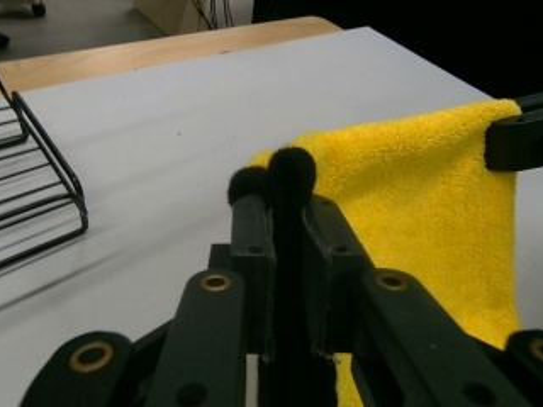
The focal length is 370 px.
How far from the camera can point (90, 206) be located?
247 mm

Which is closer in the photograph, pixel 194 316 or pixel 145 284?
pixel 194 316

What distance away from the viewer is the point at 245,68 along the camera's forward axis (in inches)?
16.77

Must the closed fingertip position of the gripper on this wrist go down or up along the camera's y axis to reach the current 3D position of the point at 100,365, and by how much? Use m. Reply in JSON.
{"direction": "down", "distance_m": 0.017}

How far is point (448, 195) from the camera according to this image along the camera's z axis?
0.555 ft

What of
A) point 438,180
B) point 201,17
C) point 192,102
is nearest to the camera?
point 438,180

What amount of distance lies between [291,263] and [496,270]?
0.452 ft

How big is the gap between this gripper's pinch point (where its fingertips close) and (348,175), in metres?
0.037

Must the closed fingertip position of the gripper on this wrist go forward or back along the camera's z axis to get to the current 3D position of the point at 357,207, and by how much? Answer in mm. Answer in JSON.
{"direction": "forward", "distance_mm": 37}

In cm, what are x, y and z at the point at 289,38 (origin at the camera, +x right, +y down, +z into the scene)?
(2.5, -24.7, 55.1)

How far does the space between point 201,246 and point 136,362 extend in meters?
0.187

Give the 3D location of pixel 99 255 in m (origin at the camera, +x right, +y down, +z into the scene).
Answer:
(-0.108, 0.033, 0.224)

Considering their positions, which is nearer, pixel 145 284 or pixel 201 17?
pixel 145 284

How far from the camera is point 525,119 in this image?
159 mm

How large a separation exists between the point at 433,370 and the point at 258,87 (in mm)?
386

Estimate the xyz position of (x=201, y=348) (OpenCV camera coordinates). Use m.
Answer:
(-0.010, 0.021, 0.053)

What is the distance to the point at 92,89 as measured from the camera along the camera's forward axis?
0.337 meters

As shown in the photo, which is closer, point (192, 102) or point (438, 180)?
point (438, 180)

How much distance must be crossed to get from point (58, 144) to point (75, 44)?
1566 mm

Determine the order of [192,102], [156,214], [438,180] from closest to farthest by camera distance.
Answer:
1. [438,180]
2. [156,214]
3. [192,102]

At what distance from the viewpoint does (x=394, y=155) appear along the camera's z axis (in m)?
0.149

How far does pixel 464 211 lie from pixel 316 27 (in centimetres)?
51.3

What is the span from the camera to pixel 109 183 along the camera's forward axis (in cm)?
26.4

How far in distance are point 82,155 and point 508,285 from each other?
28.8cm

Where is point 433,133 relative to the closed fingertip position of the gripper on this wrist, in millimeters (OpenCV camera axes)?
(64, -36, 41)

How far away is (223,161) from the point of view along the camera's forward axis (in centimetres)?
30.8

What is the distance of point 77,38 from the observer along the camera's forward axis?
1.579 m
